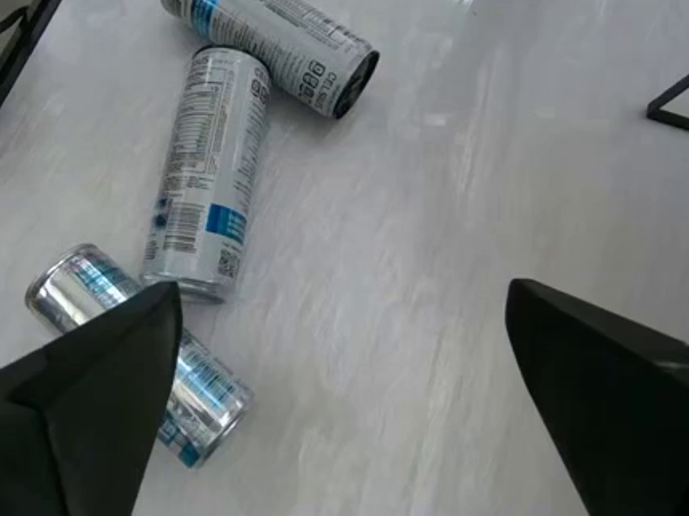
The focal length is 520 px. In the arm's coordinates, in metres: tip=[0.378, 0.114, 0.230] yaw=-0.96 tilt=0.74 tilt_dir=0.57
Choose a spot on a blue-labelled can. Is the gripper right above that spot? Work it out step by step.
Blue-labelled can: pixel (204, 172)
Going straight down, the gripper lands at: (296, 393)
Error right in the image ≈ -0.057 m
Error up in the image ≈ 0.121 m
Image right, in the arm's axes = (cos(yaw), sin(yaw)) = (cos(-0.96), sin(-0.96)) = (0.574, -0.819)
Image up, in the arm's axes = (-sin(yaw), cos(yaw)) = (0.819, 0.574)
Move = error right × image right + error up × image up = -0.057 × (0.574, -0.819) + 0.121 × (0.819, 0.574) = (0.066, 0.116) m
New position = tip + move = (0.378, 0.114) + (0.066, 0.116) = (0.444, 0.230) m
Distance to move = √(0.066² + 0.116²) = 0.133 m
Lined up (within 0.02 m)? 0.133 ≥ 0.02, so no
